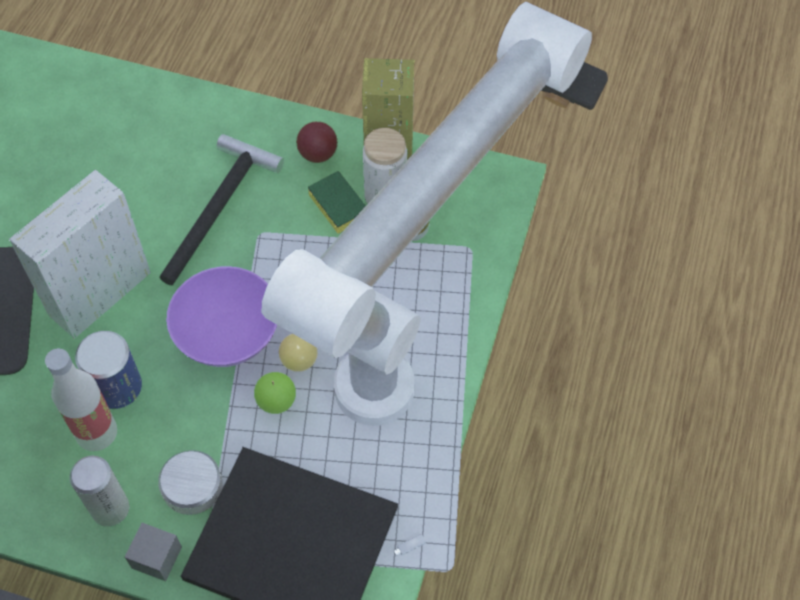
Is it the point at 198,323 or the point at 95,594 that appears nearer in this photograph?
the point at 198,323

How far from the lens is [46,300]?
175.5 cm

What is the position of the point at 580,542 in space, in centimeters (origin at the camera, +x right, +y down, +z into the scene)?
(37.9, 51.0, 254.9)

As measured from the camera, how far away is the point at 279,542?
64.20 inches

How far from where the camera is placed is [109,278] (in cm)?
178.4

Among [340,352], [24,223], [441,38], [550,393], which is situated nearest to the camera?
[340,352]

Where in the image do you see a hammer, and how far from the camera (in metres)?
(219, 200), 1.905 metres

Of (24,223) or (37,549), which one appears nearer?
(37,549)

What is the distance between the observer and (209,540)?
5.353 ft

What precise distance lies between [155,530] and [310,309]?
47.4 centimetres

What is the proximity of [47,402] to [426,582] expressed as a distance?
40.67 inches

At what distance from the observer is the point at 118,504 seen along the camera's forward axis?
5.333ft

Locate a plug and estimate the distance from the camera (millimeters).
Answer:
[410,545], 1645 millimeters

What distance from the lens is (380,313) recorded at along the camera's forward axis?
151.0cm

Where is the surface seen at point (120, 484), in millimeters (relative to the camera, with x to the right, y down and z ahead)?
(-391, 258, 1698)

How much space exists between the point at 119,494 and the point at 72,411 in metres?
0.127

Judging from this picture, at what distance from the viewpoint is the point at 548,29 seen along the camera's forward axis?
158.7 centimetres

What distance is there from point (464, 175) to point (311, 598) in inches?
23.18

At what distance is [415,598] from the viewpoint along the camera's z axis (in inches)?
63.81
